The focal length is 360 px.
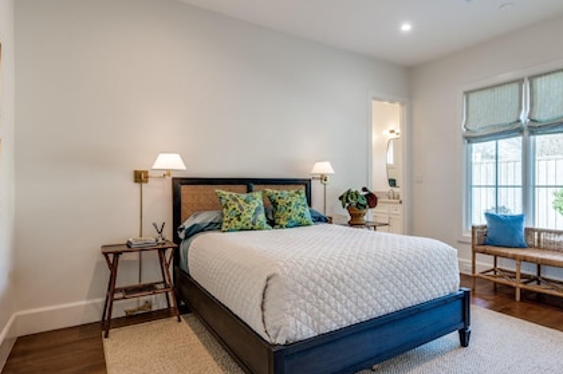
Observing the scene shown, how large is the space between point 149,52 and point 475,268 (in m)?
4.33

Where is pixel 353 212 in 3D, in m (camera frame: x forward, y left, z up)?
(4.35, -0.92, -0.32)

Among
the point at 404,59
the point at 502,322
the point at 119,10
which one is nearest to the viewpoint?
the point at 502,322

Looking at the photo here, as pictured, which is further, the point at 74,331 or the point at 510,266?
the point at 510,266

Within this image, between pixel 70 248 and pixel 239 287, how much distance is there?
1.93 m

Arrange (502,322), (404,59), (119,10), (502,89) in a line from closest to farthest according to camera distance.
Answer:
(502,322)
(119,10)
(502,89)
(404,59)

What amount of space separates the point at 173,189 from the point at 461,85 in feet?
12.7

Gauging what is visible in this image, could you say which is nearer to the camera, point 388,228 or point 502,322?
point 502,322

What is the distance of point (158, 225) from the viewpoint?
3.56 metres

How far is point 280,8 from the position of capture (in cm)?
371

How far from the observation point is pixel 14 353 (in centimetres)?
272

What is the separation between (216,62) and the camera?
3874 mm

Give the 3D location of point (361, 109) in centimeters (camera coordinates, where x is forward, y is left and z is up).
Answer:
(487, -114, 108)

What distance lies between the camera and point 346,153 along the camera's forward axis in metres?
4.76

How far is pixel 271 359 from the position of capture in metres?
1.70

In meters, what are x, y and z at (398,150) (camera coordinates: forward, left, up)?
(5.78, -1.99, 0.61)

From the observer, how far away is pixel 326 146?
4.60 metres

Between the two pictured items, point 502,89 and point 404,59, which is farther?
point 404,59

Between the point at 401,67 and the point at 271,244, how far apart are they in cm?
402

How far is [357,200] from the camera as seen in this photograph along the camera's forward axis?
433 cm

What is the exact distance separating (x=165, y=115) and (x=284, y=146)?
4.51ft

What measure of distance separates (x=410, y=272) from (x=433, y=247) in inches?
13.4

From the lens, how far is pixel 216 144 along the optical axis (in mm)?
3848
